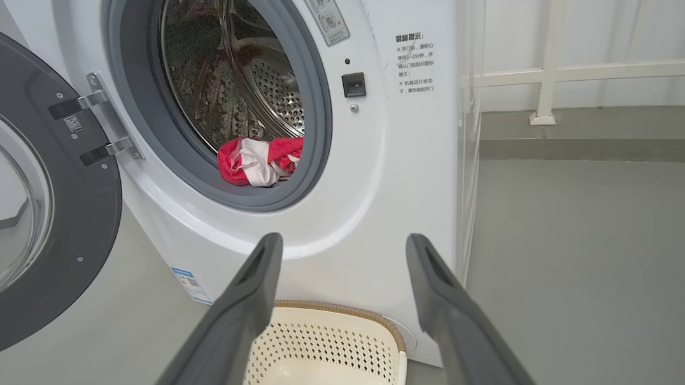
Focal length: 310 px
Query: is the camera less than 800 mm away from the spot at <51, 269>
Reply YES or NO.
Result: YES
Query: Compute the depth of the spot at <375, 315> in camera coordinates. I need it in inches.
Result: 18.1 in
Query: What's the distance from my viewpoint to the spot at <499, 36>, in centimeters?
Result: 108.2 cm
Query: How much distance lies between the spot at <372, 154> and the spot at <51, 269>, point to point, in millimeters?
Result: 498 mm
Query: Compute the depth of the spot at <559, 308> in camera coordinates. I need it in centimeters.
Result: 56.9 cm
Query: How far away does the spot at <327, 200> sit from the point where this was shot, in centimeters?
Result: 40.9 cm
